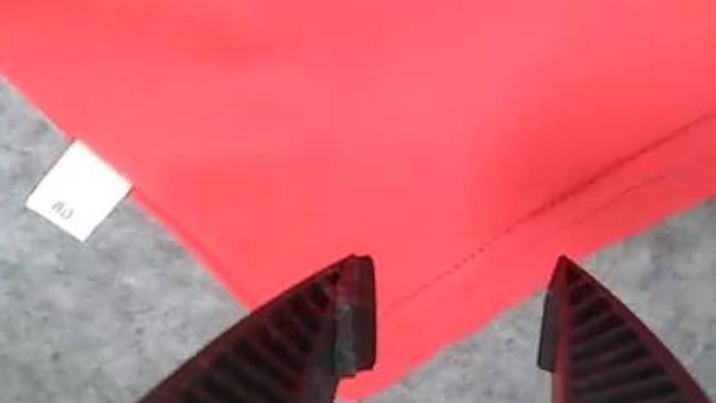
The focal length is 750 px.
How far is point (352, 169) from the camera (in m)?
0.176
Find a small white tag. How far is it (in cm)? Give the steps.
Location: (79, 194)
Opposite edges: (49, 170), (105, 217)
Span in pixels = √((105 - 49)² + (217 - 170)²) = 73 px
Real span ≈ 1.7 cm
Distance = focal length × real span / span in pixels = 750 × 1.7 / 73 = 17.5 cm
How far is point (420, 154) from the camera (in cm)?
17.4
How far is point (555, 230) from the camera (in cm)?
18.0
